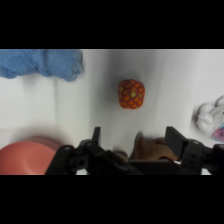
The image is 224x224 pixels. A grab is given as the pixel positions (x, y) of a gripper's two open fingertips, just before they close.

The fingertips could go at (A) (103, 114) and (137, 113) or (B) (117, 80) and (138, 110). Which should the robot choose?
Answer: B

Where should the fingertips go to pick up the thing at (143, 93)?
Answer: [[113, 94], [149, 94]]

